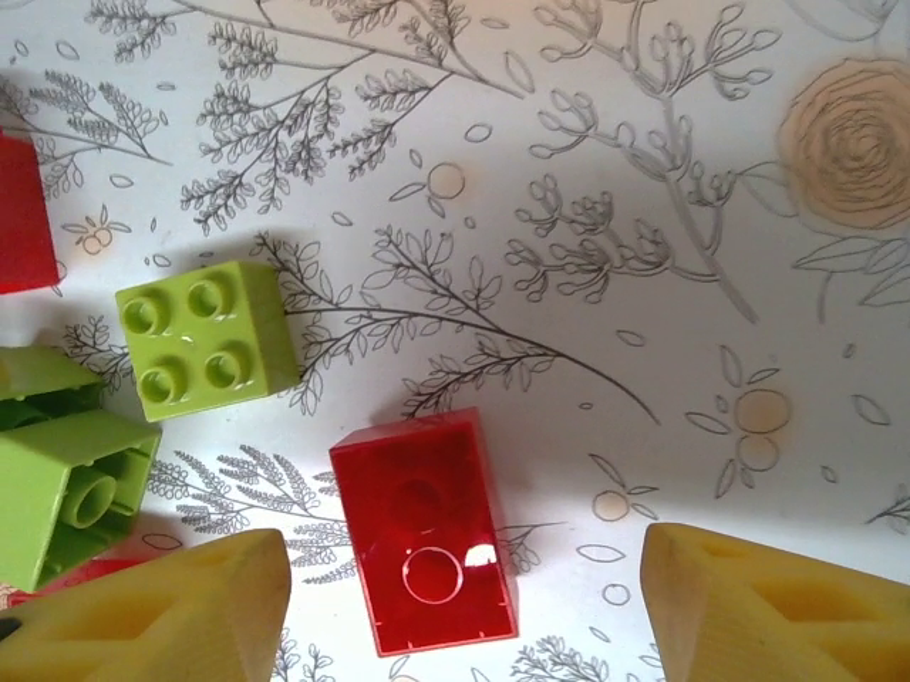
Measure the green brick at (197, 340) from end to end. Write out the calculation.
Physical size ≈ 3.5 cm
Edge pixels: (131, 356), (284, 320)
Apparent size = √((284 − 131)² + (356 − 320)²) = 157 px
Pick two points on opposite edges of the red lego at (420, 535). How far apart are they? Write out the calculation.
Physical size ≈ 3.1 cm
Edge pixels: (354, 548), (492, 522)
Apparent size = √((492 − 354)² + (548 − 522)²) = 140 px
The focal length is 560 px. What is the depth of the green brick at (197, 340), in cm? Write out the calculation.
Depth = focal length × physical size / apparent size = 560 × 3.5 / 157 = 12.5 cm
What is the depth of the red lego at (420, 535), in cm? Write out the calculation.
Depth = focal length × physical size / apparent size = 560 × 3.1 / 140 = 12.4 cm
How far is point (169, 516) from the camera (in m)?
0.150
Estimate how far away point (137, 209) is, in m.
0.146
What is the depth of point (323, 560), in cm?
14.6
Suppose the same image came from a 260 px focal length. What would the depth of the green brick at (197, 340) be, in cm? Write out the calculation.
Depth = focal length × physical size / apparent size = 260 × 3.5 / 157 = 5.8 cm
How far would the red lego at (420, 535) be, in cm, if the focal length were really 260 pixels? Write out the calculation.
Depth = focal length × physical size / apparent size = 260 × 3.1 / 140 = 5.8 cm
